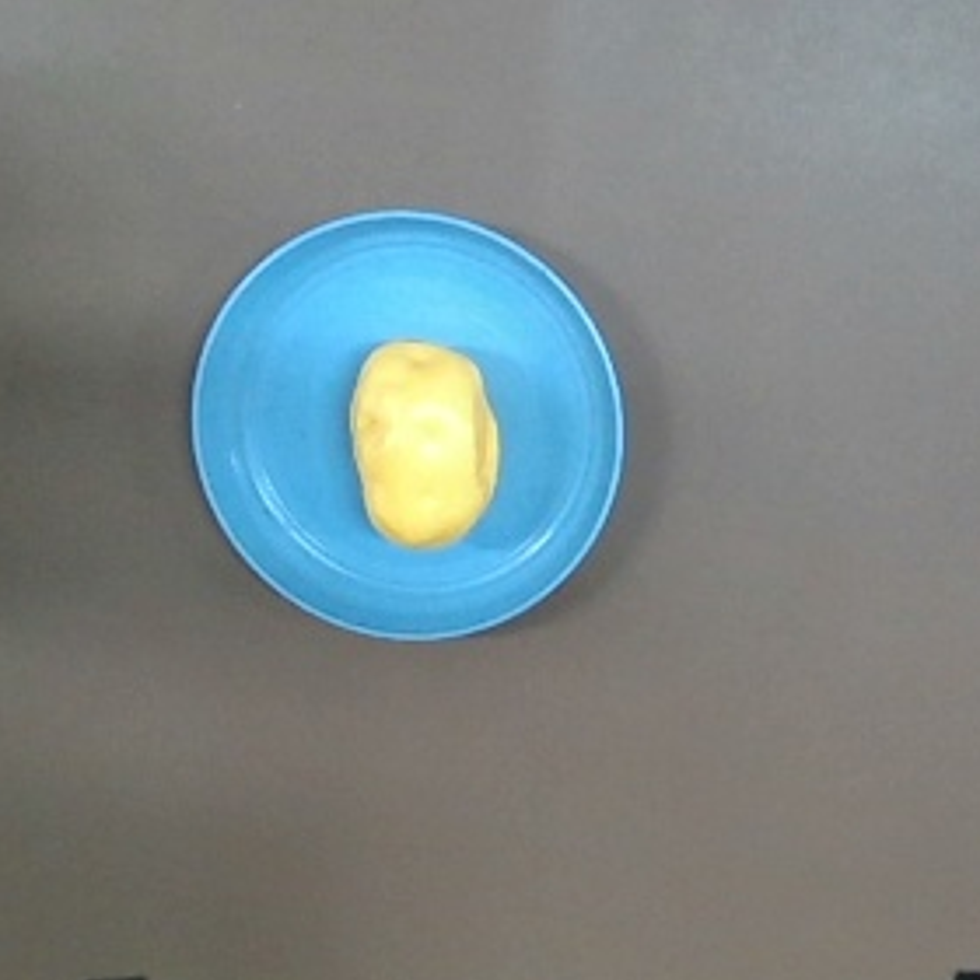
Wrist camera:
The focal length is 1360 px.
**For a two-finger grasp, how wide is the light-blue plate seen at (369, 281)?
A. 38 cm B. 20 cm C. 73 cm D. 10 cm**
B

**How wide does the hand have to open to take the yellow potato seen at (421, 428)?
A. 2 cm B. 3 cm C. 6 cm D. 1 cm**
C

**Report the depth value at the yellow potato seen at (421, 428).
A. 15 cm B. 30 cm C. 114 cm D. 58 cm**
D

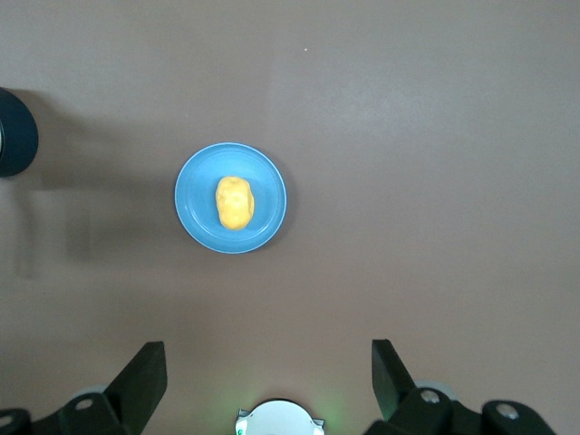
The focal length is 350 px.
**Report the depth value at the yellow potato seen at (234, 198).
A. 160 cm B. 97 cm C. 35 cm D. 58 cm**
D

